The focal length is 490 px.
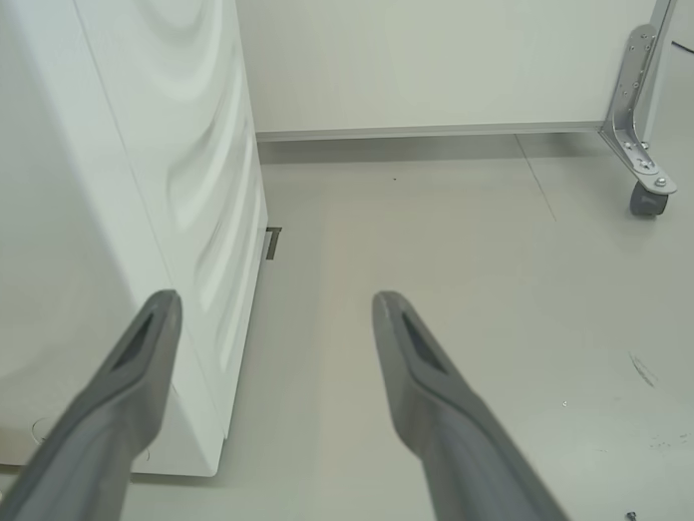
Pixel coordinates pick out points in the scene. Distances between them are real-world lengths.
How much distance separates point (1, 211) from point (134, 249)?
0.077 m

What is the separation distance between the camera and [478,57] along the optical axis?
83.2cm

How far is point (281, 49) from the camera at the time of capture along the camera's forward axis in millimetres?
805

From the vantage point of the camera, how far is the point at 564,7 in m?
0.792

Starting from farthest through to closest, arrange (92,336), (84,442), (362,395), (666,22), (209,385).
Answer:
1. (666,22)
2. (362,395)
3. (209,385)
4. (92,336)
5. (84,442)

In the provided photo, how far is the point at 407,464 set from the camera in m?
0.512

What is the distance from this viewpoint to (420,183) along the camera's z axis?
0.913 metres

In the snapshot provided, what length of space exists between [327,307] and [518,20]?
513 mm

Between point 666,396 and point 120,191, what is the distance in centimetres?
59.8

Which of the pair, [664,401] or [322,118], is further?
[322,118]

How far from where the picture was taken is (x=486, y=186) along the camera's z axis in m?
0.901

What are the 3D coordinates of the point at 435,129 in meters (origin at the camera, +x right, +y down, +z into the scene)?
(0.143, -0.225, 0.903)

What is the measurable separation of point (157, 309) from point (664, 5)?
93.5cm

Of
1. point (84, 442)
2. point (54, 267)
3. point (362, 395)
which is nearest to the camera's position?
point (84, 442)

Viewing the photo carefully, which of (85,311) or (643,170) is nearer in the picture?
(85,311)

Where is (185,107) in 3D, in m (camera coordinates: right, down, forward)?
(-0.138, -0.132, 0.410)

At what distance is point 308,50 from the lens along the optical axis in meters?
0.810

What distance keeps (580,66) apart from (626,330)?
16.96 inches

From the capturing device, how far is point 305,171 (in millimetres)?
954

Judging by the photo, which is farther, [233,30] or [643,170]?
[643,170]

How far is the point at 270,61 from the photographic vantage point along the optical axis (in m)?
0.816

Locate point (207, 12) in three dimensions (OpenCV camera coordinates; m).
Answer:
(-0.141, -0.249, 0.491)

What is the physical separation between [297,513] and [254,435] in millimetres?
100
